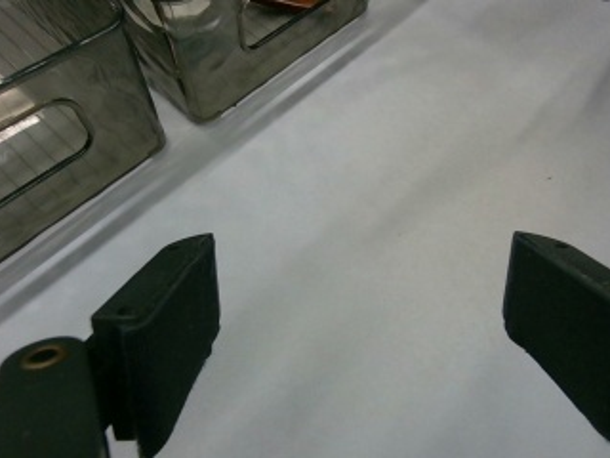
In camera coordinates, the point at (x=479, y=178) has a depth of 22.6 cm.
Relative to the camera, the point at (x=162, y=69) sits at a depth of 21.1 cm.
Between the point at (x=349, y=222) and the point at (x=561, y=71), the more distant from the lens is the point at (x=561, y=71).
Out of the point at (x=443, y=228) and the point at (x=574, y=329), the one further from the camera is the point at (x=443, y=228).
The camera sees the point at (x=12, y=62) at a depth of 24.5 cm.
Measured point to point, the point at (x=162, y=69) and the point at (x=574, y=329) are 20.8 cm apart.
